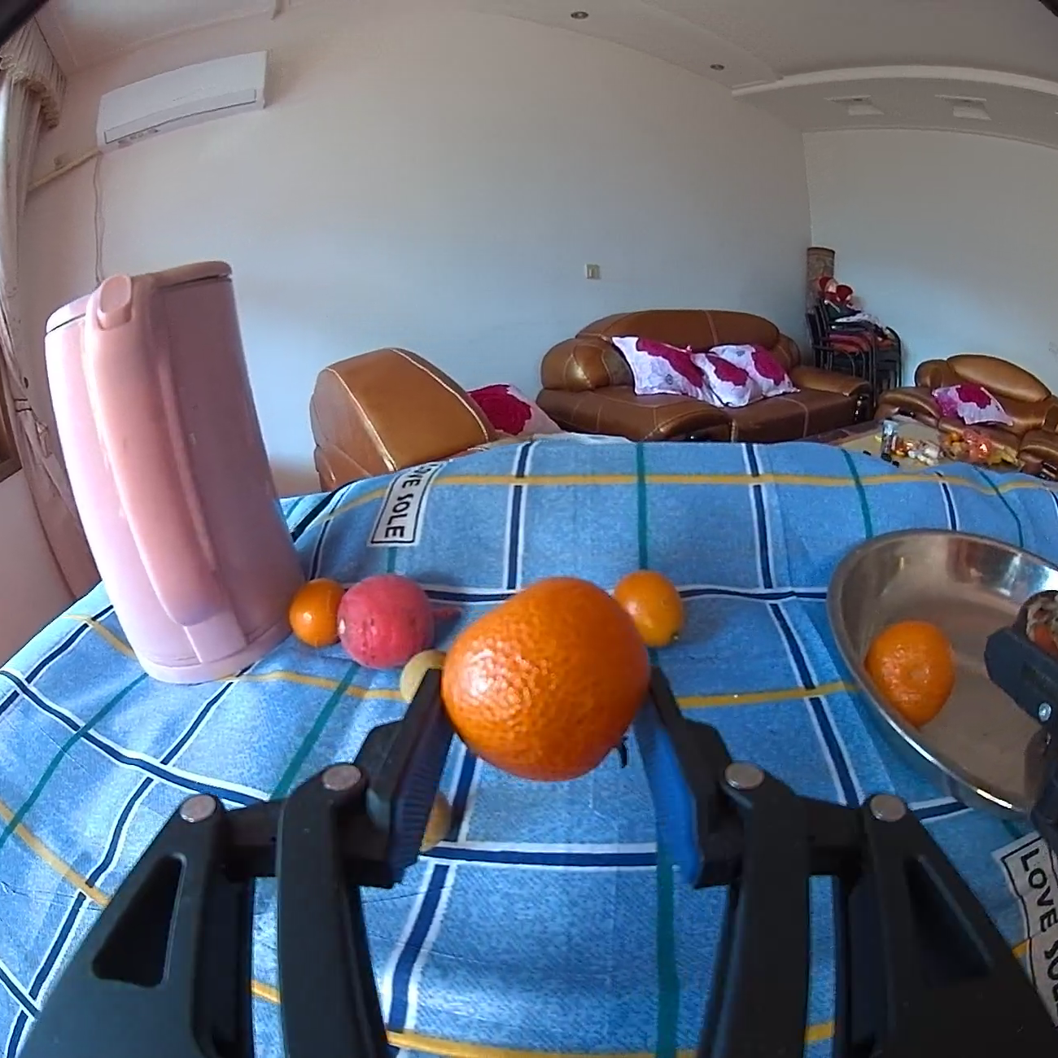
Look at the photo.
What's the depth of the steel bowl located at column 961, row 582 in this frame?
1. 9.7 inches
2. 4.7 inches
1

How far does the camera sit from the big orange located at column 545, row 681?
1. 3.6 inches
2. 2.2 inches
1

will need to grip the big orange located at column 545, row 681, how wide is it
1. 3.7 inches
2. 1.7 inches
2

